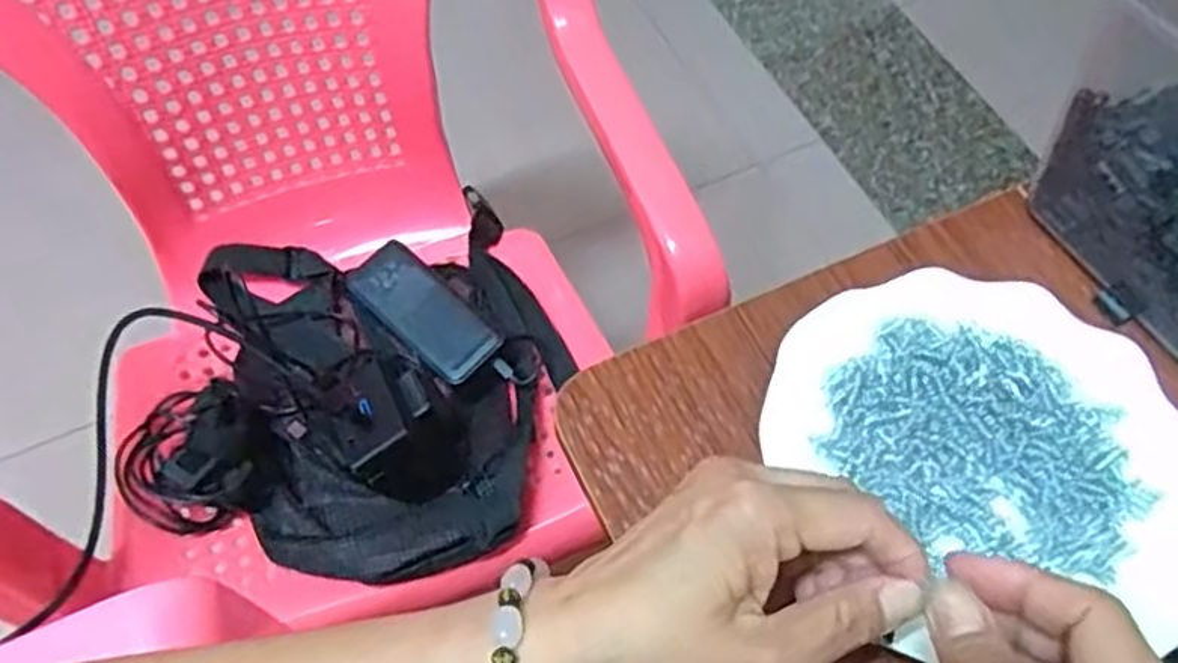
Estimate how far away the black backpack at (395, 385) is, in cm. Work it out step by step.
Edge pixels: (206, 385), (561, 385)
Real size ≈ 26.2 cm
Size in the image = 561 − 206 = 355 px
Focal length ≈ 900 px
Distance = focal length × real size ÷ size in the image = 900 × 26.2 ÷ 355 = 66.4 cm
